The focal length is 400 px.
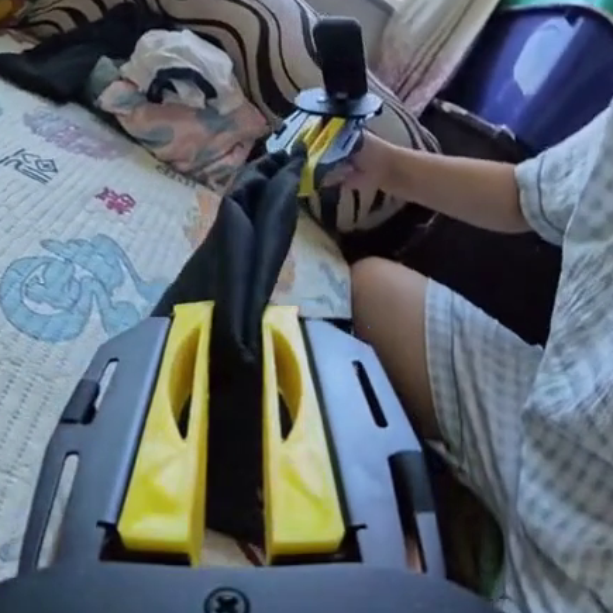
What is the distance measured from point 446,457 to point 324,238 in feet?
1.37

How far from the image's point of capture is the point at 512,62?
0.78 metres

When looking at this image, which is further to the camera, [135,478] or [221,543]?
[221,543]

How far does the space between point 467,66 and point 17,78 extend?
3.409 feet

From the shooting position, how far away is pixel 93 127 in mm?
515

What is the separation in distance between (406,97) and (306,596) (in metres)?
1.17

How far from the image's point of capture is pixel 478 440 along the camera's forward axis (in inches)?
17.69

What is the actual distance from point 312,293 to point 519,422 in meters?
0.31

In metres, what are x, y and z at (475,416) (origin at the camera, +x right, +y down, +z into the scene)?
(0.212, 0.134, 0.464)

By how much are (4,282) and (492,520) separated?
0.58m

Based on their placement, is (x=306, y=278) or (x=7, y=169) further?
(x=306, y=278)

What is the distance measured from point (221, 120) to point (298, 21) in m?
0.28

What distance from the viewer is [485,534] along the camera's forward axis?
43.4 centimetres

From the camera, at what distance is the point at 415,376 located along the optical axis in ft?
1.77

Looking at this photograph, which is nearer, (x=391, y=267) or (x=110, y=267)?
(x=110, y=267)

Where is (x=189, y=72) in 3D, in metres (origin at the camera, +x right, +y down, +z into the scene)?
(-0.168, -0.360, 0.525)

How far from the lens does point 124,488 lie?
0.06 m

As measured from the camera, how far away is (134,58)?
545 mm

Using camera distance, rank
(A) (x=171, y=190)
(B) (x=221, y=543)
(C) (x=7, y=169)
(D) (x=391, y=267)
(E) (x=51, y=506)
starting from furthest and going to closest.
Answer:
1. (D) (x=391, y=267)
2. (A) (x=171, y=190)
3. (C) (x=7, y=169)
4. (B) (x=221, y=543)
5. (E) (x=51, y=506)

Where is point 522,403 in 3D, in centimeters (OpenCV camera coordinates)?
(26.5, 11.7, 44.4)

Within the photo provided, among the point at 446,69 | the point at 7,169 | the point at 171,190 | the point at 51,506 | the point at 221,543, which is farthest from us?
the point at 446,69

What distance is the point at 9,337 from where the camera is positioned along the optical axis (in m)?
0.23

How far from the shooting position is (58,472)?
6.4 centimetres
